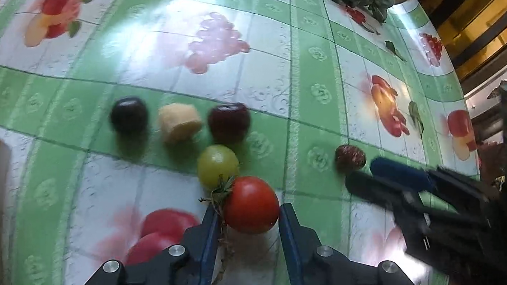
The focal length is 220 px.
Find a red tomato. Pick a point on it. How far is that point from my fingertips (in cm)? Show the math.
Where the fingertips would meet: pixel (248, 215), depth ≈ 13.1 cm
Red tomato: pixel (252, 205), depth ≈ 10.8 cm
Ahead = object depth - fingertip depth = 10.8 - 13.1 = -2.3 cm
Right of the fingertips ≈ 0.2 cm
Down from the fingertips ≈ -1.1 cm
Total distance = sqrt(ahead^2 + right^2 + down^2) = sqrt((-2.3)^2 + 0.2^2 + (-1.1)^2) = 2.6 cm
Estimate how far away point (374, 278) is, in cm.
6.2
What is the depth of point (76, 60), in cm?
14.3
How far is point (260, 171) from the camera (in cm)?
15.5
